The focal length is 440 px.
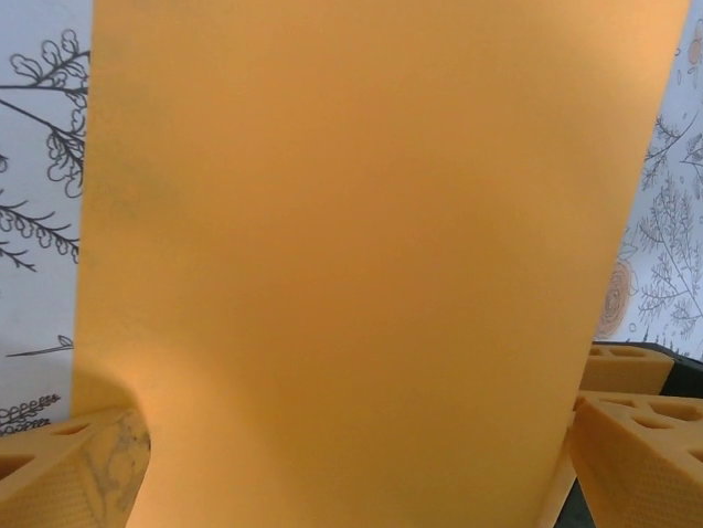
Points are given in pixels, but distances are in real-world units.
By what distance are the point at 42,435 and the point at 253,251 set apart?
52 mm

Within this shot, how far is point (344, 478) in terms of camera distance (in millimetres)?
115

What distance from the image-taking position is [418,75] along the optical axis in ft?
0.323

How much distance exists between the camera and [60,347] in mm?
83

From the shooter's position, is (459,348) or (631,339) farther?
(631,339)

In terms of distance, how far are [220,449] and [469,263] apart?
0.077 m

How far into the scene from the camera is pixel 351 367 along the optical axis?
0.109 m

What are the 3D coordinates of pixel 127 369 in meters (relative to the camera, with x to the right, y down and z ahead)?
(-0.047, 0.022, 0.090)

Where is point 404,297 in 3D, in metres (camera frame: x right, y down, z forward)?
(0.013, 0.008, 0.109)

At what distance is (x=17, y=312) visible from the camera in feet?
0.255

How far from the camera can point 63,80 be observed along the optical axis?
0.247 ft

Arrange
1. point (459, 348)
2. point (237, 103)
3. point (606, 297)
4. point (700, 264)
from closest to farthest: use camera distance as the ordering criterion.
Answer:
1. point (237, 103)
2. point (459, 348)
3. point (606, 297)
4. point (700, 264)

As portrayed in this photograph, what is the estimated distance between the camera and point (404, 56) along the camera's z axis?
0.317 feet

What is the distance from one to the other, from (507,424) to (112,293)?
0.100 meters

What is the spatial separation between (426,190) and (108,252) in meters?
0.071

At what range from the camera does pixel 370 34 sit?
0.094 metres

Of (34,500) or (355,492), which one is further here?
(355,492)

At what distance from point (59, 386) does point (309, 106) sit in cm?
7.6

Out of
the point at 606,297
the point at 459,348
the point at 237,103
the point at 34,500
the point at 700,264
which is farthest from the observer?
the point at 700,264

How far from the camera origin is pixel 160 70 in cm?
8.3

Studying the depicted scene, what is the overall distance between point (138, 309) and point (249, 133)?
4.4 centimetres

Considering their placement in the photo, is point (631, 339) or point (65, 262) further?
point (631, 339)

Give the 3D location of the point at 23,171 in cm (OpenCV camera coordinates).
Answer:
(-5.7, -1.6, 7.5)
